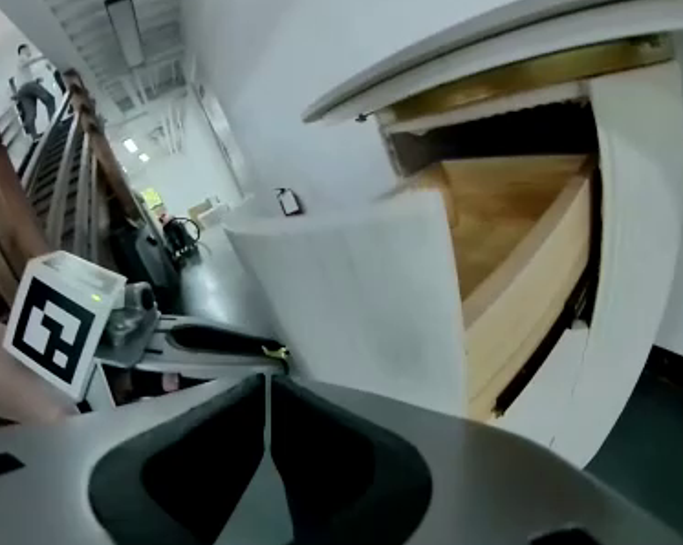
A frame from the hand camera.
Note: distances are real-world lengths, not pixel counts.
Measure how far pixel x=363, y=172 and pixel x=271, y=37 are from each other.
83.6 cm

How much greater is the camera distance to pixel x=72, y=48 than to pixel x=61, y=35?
20.3 cm

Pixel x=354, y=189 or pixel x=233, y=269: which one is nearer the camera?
pixel x=354, y=189

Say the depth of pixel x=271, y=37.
105.9 cm

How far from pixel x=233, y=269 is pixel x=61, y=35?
241.7 cm

